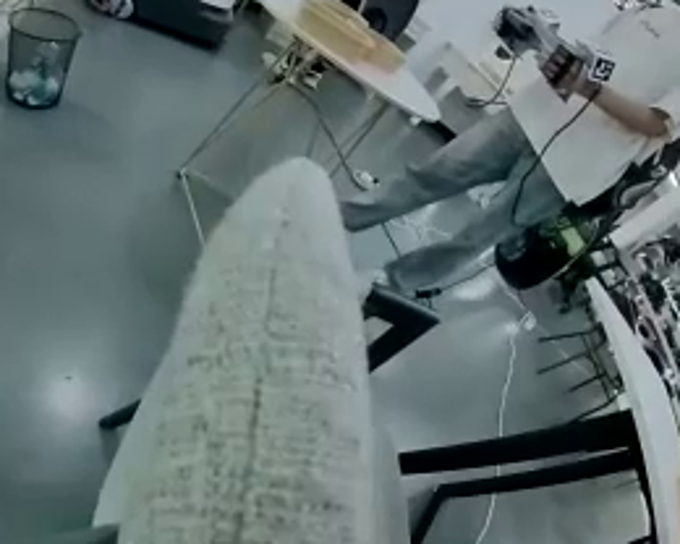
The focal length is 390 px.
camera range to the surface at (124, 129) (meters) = 1.24
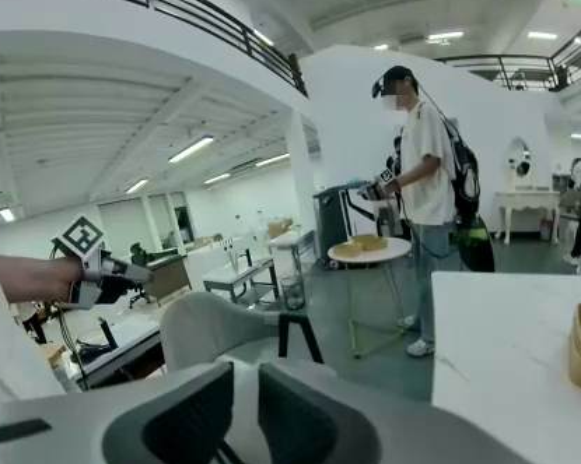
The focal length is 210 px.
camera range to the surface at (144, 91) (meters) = 1.83
